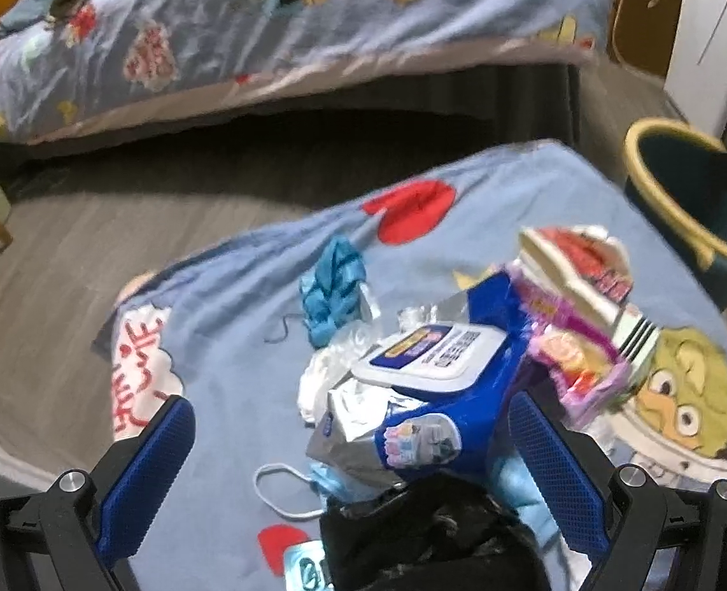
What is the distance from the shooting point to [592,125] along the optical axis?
2.699 feet

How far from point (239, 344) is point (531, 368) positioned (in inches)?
8.29

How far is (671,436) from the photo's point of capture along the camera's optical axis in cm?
20.8

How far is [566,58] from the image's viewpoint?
1.186 ft

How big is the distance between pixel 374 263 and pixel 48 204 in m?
1.183

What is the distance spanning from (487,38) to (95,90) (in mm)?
850

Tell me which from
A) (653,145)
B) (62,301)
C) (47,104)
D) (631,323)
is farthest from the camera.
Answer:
(47,104)

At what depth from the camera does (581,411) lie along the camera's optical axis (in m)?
0.195

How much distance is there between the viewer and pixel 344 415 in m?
0.171

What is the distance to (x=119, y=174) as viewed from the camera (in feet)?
2.999

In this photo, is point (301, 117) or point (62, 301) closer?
point (62, 301)

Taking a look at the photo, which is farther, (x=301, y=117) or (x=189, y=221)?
(x=301, y=117)

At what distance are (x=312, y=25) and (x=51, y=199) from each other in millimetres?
1007

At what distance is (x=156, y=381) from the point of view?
0.266 metres

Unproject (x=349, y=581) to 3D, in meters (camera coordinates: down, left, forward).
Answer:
(0.141, 0.006, 0.156)

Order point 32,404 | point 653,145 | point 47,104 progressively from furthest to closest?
point 47,104
point 32,404
point 653,145

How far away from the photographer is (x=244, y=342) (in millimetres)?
293

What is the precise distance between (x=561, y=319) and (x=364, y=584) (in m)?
0.195

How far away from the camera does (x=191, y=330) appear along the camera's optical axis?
11.49 inches

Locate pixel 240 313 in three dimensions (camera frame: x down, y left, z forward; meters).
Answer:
(0.014, 0.099, 0.306)

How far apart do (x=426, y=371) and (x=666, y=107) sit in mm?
1361

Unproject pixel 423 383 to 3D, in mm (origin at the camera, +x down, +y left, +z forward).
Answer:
(38, -26, 168)

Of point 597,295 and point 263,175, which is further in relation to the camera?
point 263,175
